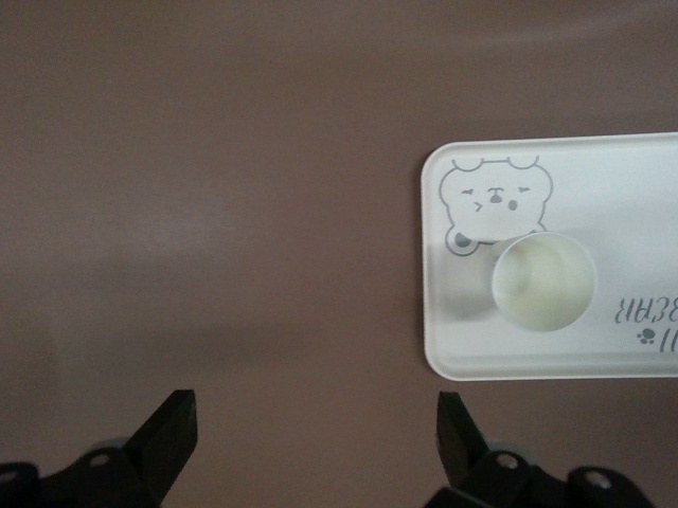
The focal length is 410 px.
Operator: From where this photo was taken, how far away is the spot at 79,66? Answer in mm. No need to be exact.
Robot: 396
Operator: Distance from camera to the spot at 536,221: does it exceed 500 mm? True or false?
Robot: false
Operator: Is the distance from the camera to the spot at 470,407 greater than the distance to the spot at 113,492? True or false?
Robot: true
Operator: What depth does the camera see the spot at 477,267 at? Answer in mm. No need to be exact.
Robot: 385
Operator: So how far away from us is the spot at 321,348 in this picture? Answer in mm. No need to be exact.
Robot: 403
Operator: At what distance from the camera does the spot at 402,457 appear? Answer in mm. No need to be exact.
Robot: 408
